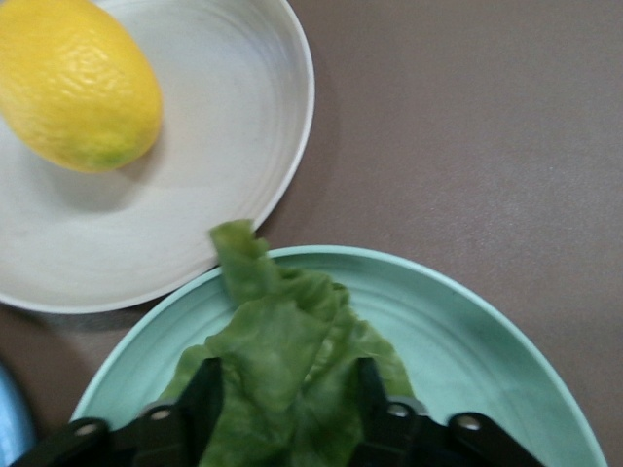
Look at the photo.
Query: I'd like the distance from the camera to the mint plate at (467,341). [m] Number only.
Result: 0.153
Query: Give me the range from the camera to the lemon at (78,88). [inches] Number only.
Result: 5.4
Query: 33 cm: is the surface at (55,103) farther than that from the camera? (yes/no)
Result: No.
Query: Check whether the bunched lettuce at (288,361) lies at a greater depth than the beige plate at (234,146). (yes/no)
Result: No.
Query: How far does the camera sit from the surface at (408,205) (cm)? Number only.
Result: 17.8
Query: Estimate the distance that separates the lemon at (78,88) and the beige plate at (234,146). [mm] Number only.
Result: 69
